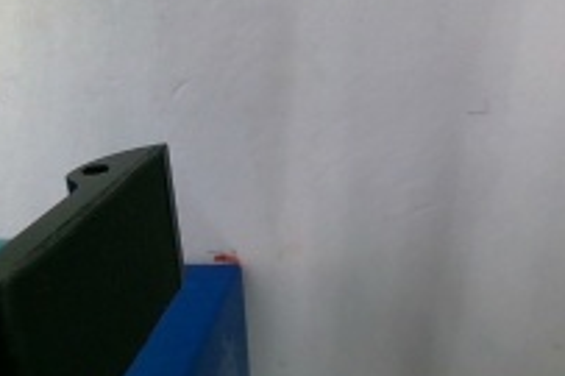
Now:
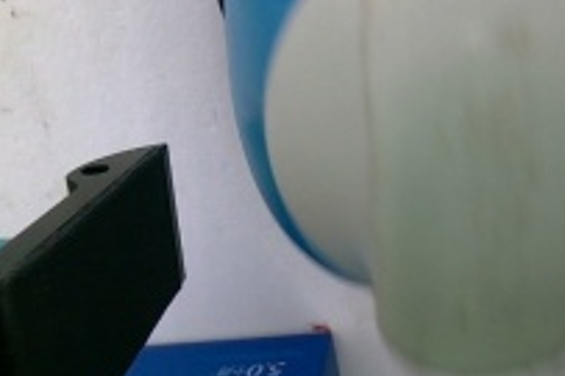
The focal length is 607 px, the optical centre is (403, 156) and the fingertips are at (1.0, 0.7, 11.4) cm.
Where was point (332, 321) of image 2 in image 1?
[244, 251]
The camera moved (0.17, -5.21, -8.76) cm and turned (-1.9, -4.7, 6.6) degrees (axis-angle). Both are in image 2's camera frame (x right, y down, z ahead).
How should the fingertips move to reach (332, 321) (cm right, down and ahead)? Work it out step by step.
Same point in image 1: (244, 251)
Lens distortion: small
Corrected for the turn = (244, 251) rotated by (1.9, 4.7, -6.6) degrees = (307, 243)
Disparity in y = 243 − 321 = -78 px
Pixels from centre = 243 − 156 = 87 px
Depth = (focal length × move down − pixels from centre × move ahead) / disparity = (607 × (-5.21) − 87 × (-8.76)) / (-78) = (-3162.47 − (-762.12)) / (-78) = -2400.35 / (-78) = 30.8 cm
Right of the camera = (x − centre x) × depth / focal length = (332 − 403) × 30.8 / 607 = -3.6 cm
Down from the camera = (y − centre y) × depth / focal length = (321 − 156) × 30.8 / 607 = 8.4 cm
From the fingertips = (right, down, depth) − fingertips = (-3.6, 8.4, 30.8) − (1.0, 0.7, 11.4) = (-4.6, 7.7, 19.4) cm
Would the fingertips close on that exact spot? no
